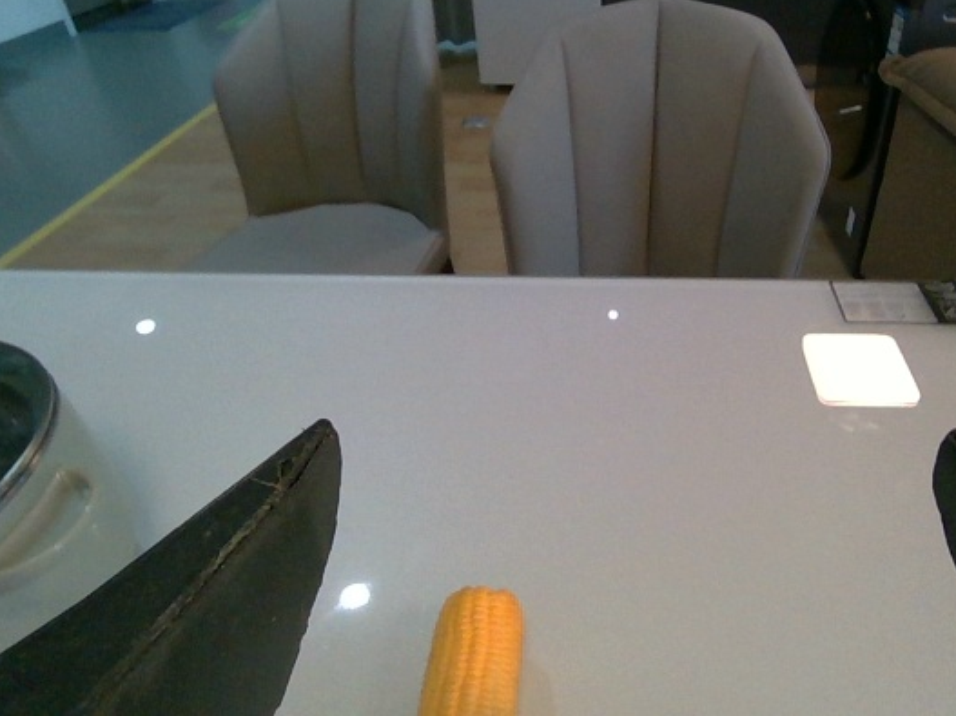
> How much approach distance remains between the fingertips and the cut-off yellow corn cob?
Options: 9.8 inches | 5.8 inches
5.8 inches
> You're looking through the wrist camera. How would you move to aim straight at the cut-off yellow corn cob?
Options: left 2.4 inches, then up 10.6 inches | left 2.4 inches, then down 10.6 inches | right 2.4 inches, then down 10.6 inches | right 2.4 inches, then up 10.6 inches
left 2.4 inches, then down 10.6 inches
